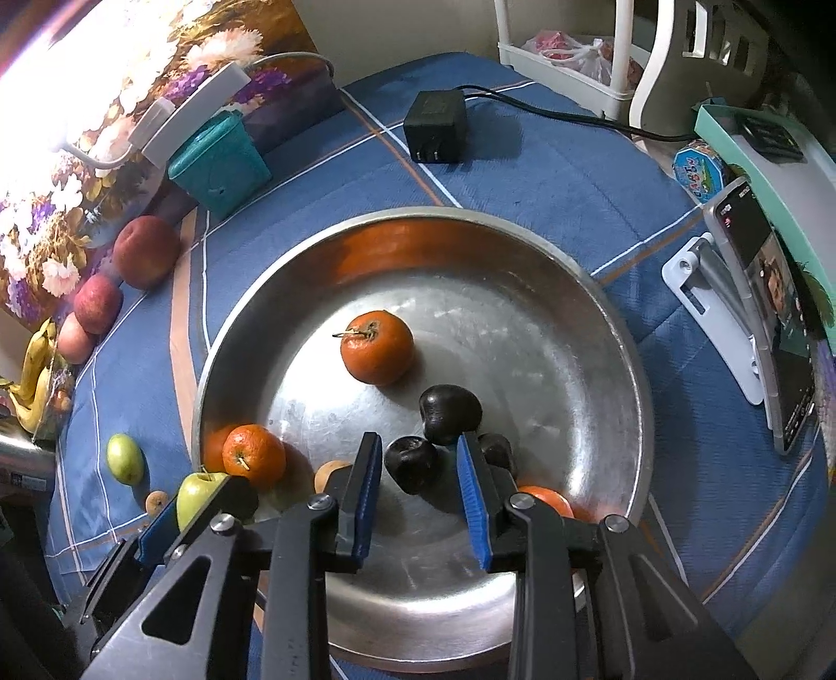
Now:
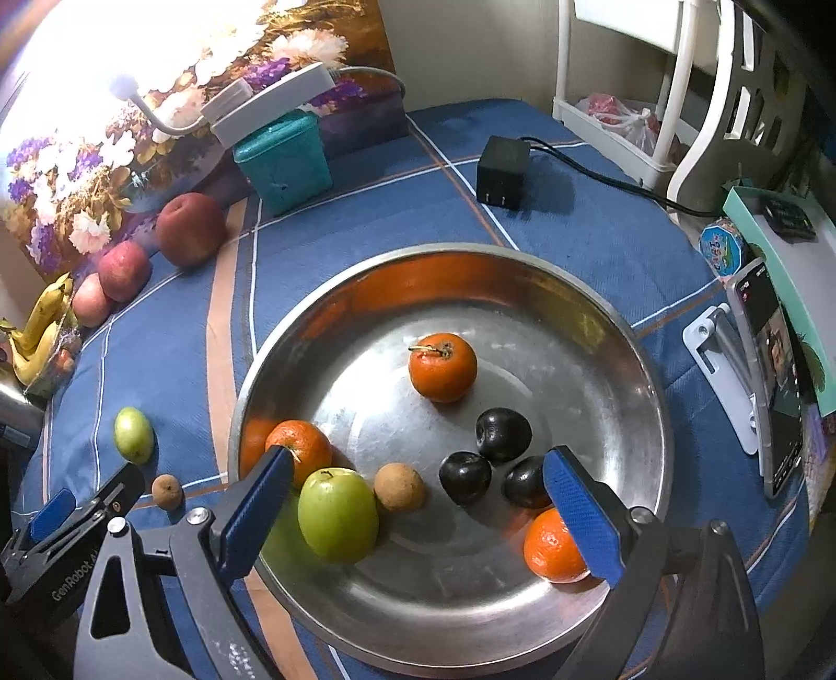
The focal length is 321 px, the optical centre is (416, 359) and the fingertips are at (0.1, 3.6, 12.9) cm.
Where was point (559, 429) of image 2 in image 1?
[518, 399]
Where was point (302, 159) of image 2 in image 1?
[235, 159]
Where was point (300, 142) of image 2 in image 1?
[229, 143]
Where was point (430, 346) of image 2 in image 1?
[353, 329]
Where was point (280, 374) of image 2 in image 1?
[229, 380]
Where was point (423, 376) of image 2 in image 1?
[351, 361]
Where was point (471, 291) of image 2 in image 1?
[407, 258]
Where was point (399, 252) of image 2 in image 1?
[324, 233]
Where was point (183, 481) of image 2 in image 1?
[171, 494]
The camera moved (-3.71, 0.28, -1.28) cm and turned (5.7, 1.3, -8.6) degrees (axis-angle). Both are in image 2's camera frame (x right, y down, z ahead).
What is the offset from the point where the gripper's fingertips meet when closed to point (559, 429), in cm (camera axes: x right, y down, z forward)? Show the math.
In image 1: (518, 399)
Lens distortion: too large to triangulate
Depth ≈ 16.4 cm
Right of the camera ≈ 8.0 cm
Down from the camera ≈ 3.9 cm
From the fingertips = (right, down, depth) - fingertips = (8.0, 3.9, 16.4) - (0.1, 3.6, 12.9) = (7.9, 0.3, 3.5) cm
Between the fingers? no
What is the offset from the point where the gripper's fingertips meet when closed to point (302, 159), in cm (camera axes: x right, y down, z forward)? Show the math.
In image 1: (235, 159)
Lens distortion: too large to triangulate
Depth ≈ 23.7 cm
Right of the camera ≈ -10.4 cm
Down from the camera ≈ -18.2 cm
From the fingertips = (right, down, depth) - fingertips = (-10.4, -18.2, 23.7) - (0.1, 3.6, 12.9) = (-10.5, -21.8, 10.8) cm
Between the fingers? no
